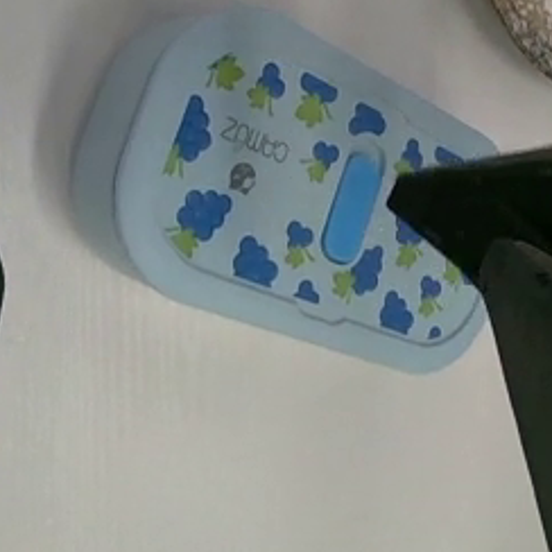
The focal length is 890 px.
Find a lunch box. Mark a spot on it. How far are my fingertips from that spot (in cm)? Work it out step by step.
Where the fingertips would meet: pixel (247, 263), depth ~ 14.9 cm
Lunch box: pixel (290, 197), depth ~ 30.6 cm
Forward = object depth - fingertip depth = 30.6 - 14.9 = 15.7 cm
Right of the fingertips ~ 1.3 cm
Down from the fingertips ~ -0.2 cm
Straight-line distance = sqrt(forward**2 + right**2 + down**2) = sqrt(15.7**2 + 1.3**2 + (-0.2)**2) = 15.8 cm
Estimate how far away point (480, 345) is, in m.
0.442
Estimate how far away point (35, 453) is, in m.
0.312
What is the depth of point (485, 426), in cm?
44.9
